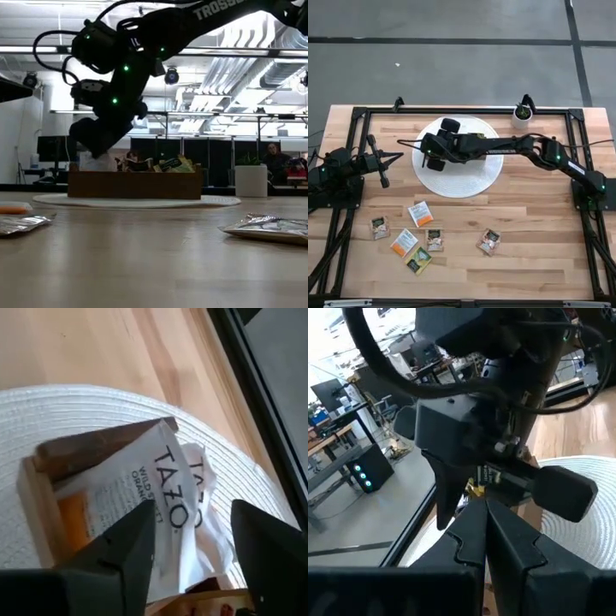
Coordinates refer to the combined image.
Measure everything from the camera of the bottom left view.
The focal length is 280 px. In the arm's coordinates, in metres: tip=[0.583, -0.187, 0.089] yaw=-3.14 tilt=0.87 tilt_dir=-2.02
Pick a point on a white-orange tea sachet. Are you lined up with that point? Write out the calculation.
White-orange tea sachet: at (137, 493)
Where the gripper would land if it went straight down: (199, 511)
Gap right in the image ≈ -0.021 m
Gap up in the image ≈ 0.007 m
Image right, in the arm's axes = (cos(yaw), sin(yaw)) = (cos(-3.14), sin(-3.14)) = (-1.000, -0.002)
Image up, in the arm's axes = (-sin(yaw), cos(yaw)) = (0.002, -1.000)
Move = gap right * image right + gap up * image up = -0.021 * (-1.000, -0.002) + 0.007 * (0.002, -1.000) = (0.021, -0.007) m
New position = tip + move = (0.583, -0.187) + (0.021, -0.007) = (0.604, -0.194) m
Length of the move = sqrt(0.021^2 + (-0.007)^2) = 0.022 m
Lined up (within 0.02 m)? 0.022 >= 0.02, so no
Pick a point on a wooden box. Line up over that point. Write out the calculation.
Wooden box: at (43, 500)
Where the gripper would land if it went straight down: (199, 511)
Gap right in the image ≈ -0.054 m
Gap up in the image ≈ 0.004 m
Image right, in the arm's axes = (cos(yaw), sin(yaw)) = (cos(-3.14), sin(-3.14)) = (-1.000, -0.002)
Image up, in the arm's axes = (-sin(yaw), cos(yaw)) = (0.002, -1.000)
Move = gap right * image right + gap up * image up = -0.054 * (-1.000, -0.002) + 0.004 * (0.002, -1.000) = (0.054, -0.004) m
New position = tip + move = (0.583, -0.187) + (0.054, -0.004) = (0.637, -0.191) m
Length of the move = sqrt(0.054^2 + (-0.004)^2) = 0.054 m
Lined up already (within 0.02 m)? 0.054 >= 0.02, so no
